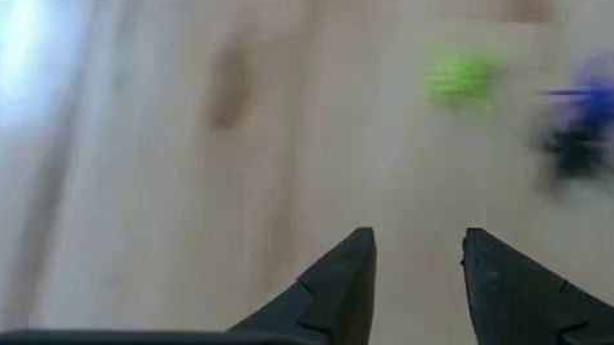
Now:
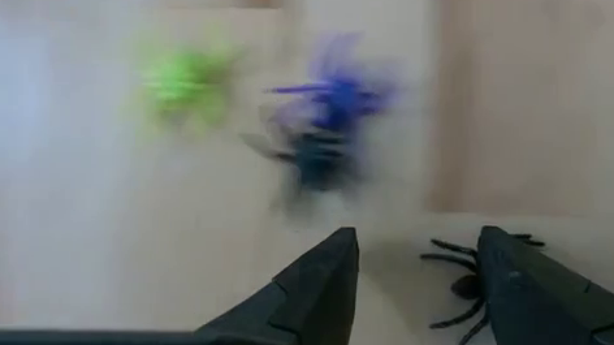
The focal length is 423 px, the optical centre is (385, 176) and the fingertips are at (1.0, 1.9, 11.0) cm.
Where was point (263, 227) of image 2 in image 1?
[524, 206]
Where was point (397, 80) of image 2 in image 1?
out of view
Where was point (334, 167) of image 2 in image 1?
[589, 161]
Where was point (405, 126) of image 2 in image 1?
out of view
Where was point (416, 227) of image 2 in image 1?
out of view
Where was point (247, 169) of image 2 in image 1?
[513, 158]
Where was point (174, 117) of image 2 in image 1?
[453, 108]
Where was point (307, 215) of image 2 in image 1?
[562, 199]
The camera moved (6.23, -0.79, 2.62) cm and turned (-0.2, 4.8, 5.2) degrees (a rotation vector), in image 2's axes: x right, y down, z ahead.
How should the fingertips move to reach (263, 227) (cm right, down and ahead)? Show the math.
Same point in image 1: (524, 206)
Lens distortion: small
With the camera's turn undone = (524, 206) rotated by (0.2, -4.8, -5.2) degrees = (488, 193)
Shift in x = 488 - 263 = 225 px
Pixels from centre = 488 - 385 = 103 px
Depth = (focal length × move right - pixels from centre × move ahead) / shift = (423 × 6.23 - 103 × 2.62) / 225 = (2635.29 - 269.86) / 225 = 2365.43 / 225 = 10.5 cm
Right of the camera = (x - centre x) × depth / focal length = (263 - 385) × 10.5 / 423 = -3.0 cm
Down from the camera = (y - centre y) × depth / focal length = (227 - 176) × 10.5 / 423 = 1.3 cm
From the fingertips = (right, down, depth) - fingertips = (-3.0, 1.3, 10.5) - (1.0, 1.9, 11.0) = (-4.0, -0.6, -0.5) cm
Is that point where the fingertips would close? maybe
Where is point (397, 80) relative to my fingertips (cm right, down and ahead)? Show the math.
Same point in image 1: out of view, so can't triangulate
Estimated depth ≈ 10.5 cm
Right of the camera = (x - centre x) × depth / focal length = (397 - 385) × 10.5 / 423 = 0.3 cm
Down from the camera = (y - centre y) × depth / focal length = (80 - 176) × 10.5 / 423 = -2.4 cm
From the fingertips = (right, down, depth) - fingertips = (0.3, -2.4, 10.5) - (1.0, 1.9, 11.0) = (-0.7, -4.3, -0.5) cm
Is that point where the fingertips would close? no
